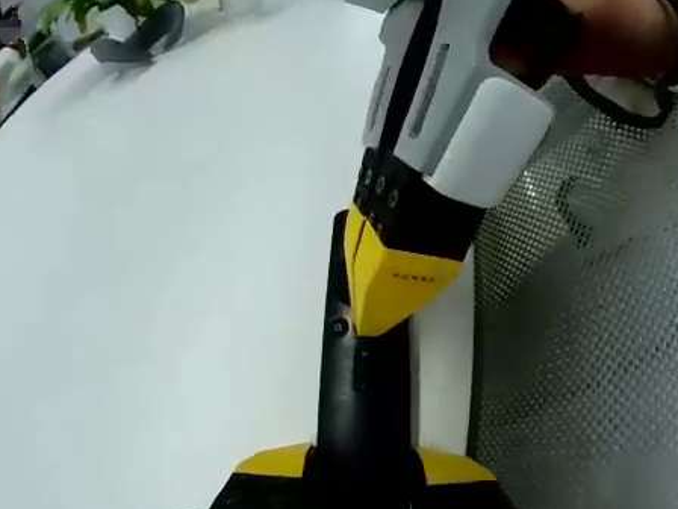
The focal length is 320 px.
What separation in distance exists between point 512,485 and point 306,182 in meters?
0.21

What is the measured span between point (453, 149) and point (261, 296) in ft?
0.40

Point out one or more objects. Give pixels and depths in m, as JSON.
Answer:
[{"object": "long black remote", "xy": [359, 391], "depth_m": 0.106}, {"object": "white table", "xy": [124, 247], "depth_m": 0.178}]

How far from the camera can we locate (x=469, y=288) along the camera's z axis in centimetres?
15.6

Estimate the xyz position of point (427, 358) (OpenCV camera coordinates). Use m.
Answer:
(0.040, 0.047, 0.138)

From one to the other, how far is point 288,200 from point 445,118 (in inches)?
5.60

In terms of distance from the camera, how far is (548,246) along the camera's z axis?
0.14 meters

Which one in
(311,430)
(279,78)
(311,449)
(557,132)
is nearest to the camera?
(311,449)

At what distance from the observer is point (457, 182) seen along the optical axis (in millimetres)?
66

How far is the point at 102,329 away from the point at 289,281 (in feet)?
0.39

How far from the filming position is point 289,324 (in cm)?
15.0

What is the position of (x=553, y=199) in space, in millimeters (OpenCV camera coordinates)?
(120, -35, 151)

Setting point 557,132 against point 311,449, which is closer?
point 311,449

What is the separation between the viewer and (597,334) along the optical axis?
0.342 feet

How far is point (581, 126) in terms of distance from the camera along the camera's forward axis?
0.449ft

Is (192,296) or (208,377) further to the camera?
(192,296)

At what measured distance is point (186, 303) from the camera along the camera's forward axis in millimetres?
156

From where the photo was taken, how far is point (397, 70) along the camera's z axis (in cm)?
9.2
